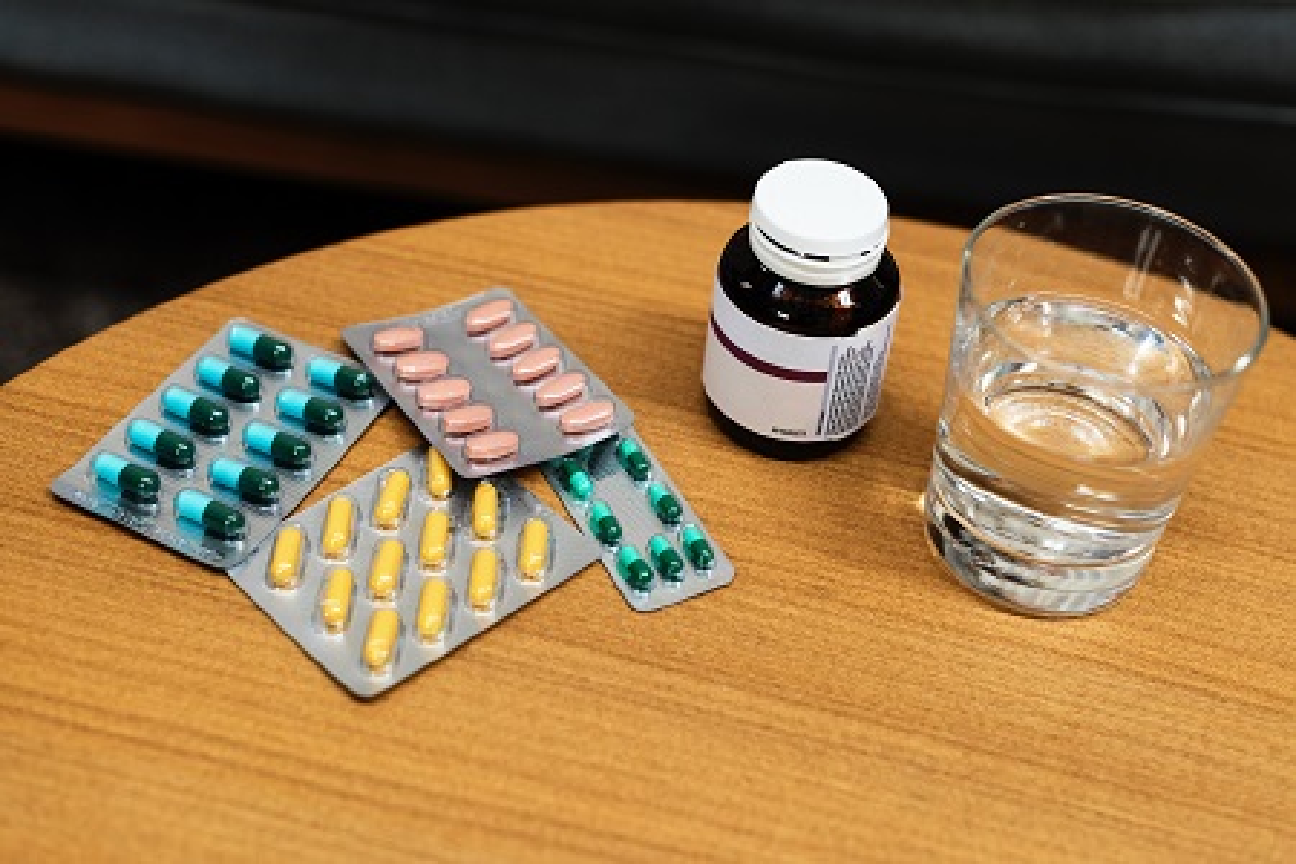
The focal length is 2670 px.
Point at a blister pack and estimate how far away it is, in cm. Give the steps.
Pixel: (407, 568)
Edges: (260, 606), (577, 531)
Apparent size = √((577 − 260)² + (606 − 531)²) = 326 px
Real size ≈ 8.3 cm
Depth = focal length × real size ÷ apparent size = 2670 × 8.3 ÷ 326 = 68.0 cm
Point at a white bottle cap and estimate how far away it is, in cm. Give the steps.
Pixel: (819, 223)
Edges: (753, 203), (885, 243)
Apparent size = √((885 − 753)² + (243 − 203)²) = 138 px
Real size ≈ 3.5 cm
Depth = focal length × real size ÷ apparent size = 2670 × 3.5 ÷ 138 = 67.7 cm
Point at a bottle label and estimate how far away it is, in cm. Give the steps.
Pixel: (793, 375)
Edges: (704, 361), (879, 387)
Apparent size = √((879 − 704)² + (387 − 361)²) = 177 px
Real size ≈ 4.7 cm
Depth = focal length × real size ÷ apparent size = 2670 × 4.7 ÷ 177 = 70.9 cm
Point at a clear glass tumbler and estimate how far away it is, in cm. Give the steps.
Pixel: (1081, 396)
Edges: (1009, 606), (1147, 205)
Apparent size = √((1147 − 1009)² + (606 − 205)²) = 424 px
Real size ≈ 10.9 cm
Depth = focal length × real size ÷ apparent size = 2670 × 10.9 ÷ 424 = 68.6 cm
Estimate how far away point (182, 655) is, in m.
0.654
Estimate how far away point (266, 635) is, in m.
0.661
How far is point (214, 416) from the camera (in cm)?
70.0
